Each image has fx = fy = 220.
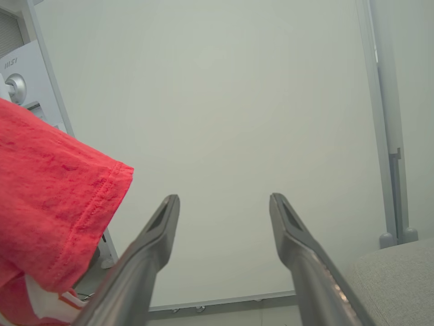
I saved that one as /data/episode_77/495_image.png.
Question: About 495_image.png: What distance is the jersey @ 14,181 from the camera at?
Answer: ~13.9 centimetres

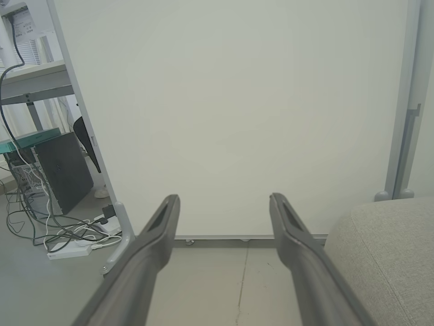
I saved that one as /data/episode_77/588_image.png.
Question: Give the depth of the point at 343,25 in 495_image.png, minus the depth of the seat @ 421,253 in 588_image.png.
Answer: 29.6 centimetres

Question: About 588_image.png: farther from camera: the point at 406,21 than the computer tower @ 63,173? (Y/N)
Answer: N

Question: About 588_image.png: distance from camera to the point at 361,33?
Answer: ~54.3 centimetres

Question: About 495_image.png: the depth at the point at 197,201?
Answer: ~74.2 centimetres

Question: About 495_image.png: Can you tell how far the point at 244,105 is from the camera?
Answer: ~66.1 centimetres

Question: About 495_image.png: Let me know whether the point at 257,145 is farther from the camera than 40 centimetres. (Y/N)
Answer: Y

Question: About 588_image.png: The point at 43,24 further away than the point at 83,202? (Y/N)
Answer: N

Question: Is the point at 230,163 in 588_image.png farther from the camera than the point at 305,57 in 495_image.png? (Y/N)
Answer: Y

